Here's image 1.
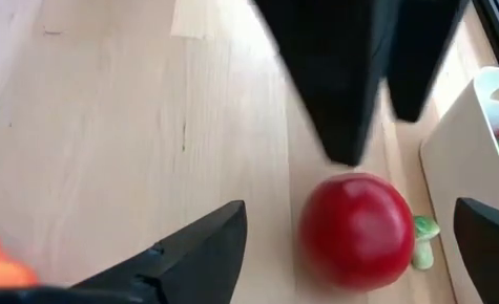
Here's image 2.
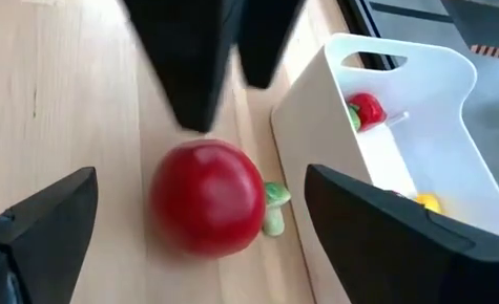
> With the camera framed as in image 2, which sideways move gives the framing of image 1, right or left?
left
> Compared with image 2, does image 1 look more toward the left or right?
left
